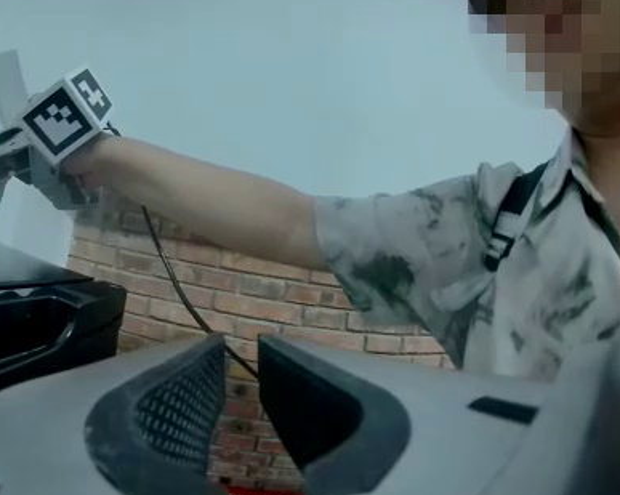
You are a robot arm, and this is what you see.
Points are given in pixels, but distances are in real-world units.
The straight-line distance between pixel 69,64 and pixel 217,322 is 85.6 cm.
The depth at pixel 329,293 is 67.3 cm.
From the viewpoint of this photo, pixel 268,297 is 63.4 cm away.
